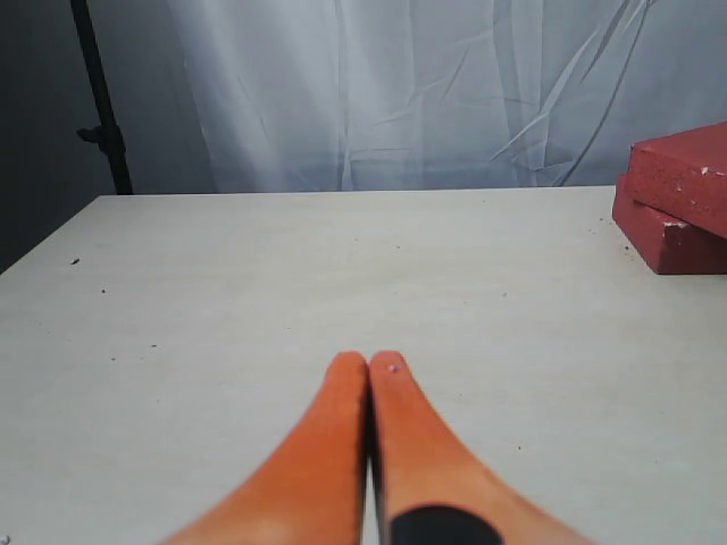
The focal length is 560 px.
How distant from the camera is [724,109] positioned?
2.179 ft

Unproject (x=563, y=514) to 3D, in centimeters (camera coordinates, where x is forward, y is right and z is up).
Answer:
(29.4, 10.5, -13.9)

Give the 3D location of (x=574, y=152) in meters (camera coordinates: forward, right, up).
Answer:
(0.700, 0.265, 0.118)

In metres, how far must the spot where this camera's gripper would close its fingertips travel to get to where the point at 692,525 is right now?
0.258

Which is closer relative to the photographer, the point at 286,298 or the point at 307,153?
the point at 286,298

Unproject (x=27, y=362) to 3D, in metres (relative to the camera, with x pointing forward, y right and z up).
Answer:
(0.433, -0.255, -0.088)

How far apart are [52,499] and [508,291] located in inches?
14.01

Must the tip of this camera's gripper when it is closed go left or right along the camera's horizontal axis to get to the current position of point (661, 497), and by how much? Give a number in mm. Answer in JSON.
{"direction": "right", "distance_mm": 157}

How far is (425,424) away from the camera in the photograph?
8.6 cm

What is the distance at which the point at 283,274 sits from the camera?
0.528 metres

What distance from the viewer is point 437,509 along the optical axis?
0.064 meters

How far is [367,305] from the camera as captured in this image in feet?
1.551

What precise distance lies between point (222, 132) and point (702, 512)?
627 millimetres

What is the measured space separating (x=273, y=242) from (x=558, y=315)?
29.1cm

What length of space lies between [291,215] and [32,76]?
41.0 cm

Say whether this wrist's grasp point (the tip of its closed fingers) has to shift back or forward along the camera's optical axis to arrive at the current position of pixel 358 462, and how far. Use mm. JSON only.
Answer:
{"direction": "back", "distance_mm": 41}

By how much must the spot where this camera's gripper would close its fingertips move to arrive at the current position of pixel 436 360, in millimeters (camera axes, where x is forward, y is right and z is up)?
(287, 53, -50)

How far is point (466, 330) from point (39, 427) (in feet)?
0.999

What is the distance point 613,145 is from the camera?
692 mm

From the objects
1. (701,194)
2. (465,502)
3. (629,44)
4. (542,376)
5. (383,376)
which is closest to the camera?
(465,502)

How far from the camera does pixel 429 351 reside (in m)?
0.416

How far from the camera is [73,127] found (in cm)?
77.3

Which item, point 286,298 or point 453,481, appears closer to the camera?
point 453,481

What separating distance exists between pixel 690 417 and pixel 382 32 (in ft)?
1.632

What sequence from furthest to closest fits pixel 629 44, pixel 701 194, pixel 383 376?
pixel 629 44 → pixel 701 194 → pixel 383 376

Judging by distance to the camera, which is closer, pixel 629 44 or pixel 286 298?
pixel 286 298

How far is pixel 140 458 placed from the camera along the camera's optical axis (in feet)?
1.127
